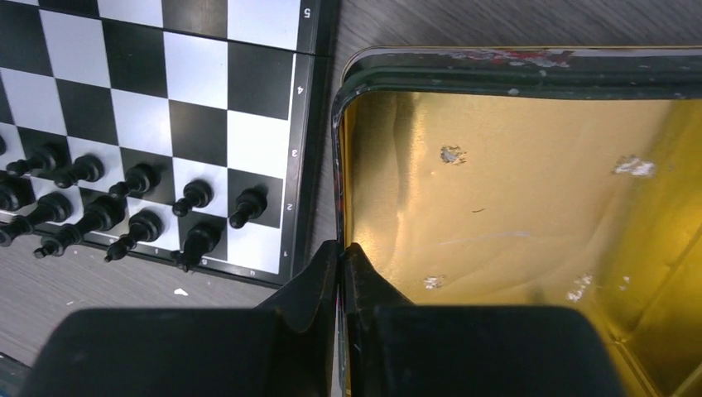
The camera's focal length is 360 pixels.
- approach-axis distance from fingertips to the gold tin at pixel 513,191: 29 millimetres
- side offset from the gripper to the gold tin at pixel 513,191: 81 millimetres to the right
